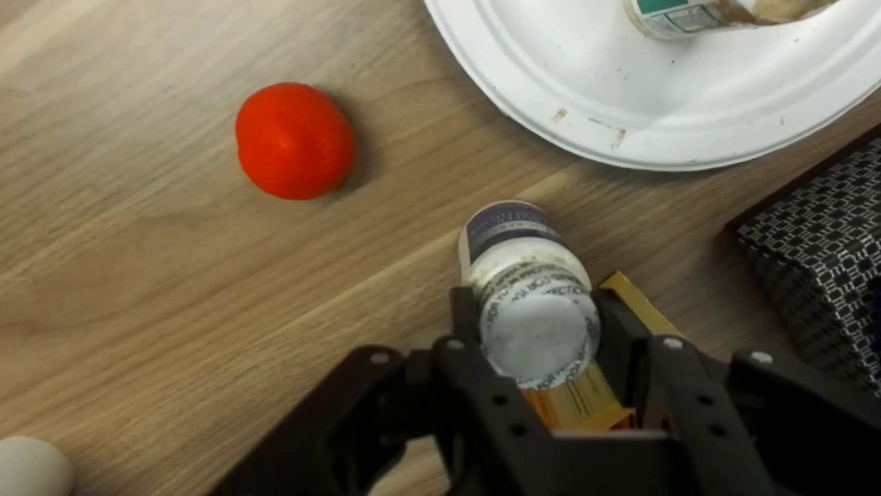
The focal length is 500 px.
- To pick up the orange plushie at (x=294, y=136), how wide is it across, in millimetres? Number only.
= 41
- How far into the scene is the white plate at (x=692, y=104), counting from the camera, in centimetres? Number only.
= 20.9
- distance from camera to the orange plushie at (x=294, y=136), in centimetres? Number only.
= 17.2
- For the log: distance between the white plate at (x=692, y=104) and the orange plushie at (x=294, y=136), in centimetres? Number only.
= 15.9
